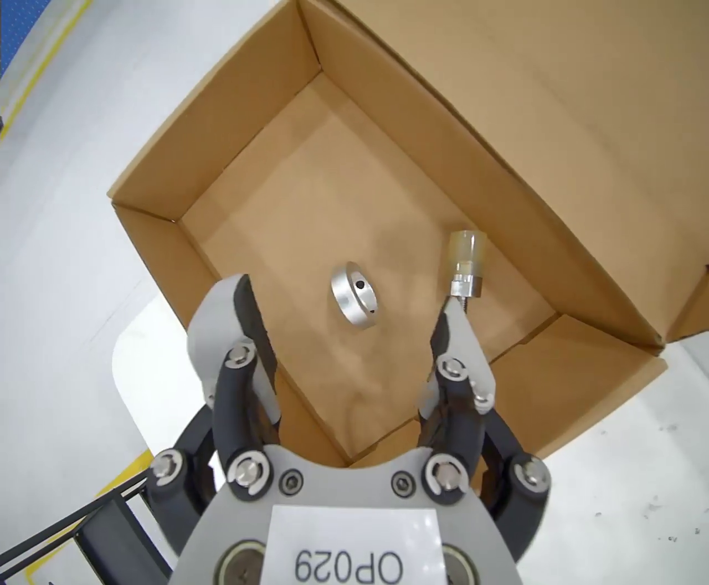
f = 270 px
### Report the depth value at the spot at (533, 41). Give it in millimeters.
I'd say 145 millimeters.

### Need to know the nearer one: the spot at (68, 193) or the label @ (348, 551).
The label @ (348, 551), by the look of it.

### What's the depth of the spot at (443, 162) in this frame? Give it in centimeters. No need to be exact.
That's 18 centimeters.

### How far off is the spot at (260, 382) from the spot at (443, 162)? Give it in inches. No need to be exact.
They're about 7 inches apart.

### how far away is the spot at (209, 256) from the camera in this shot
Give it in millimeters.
Depth: 252 millimeters.

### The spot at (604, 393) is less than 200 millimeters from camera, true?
Yes

